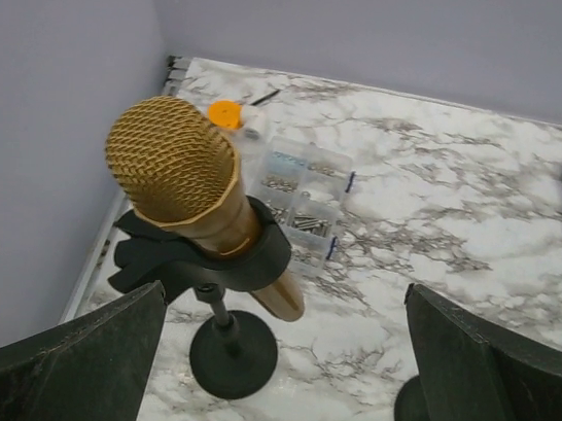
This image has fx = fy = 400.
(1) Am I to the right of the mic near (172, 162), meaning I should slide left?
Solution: Yes
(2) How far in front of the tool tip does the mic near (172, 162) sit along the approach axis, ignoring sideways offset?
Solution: 0.032 metres ahead.
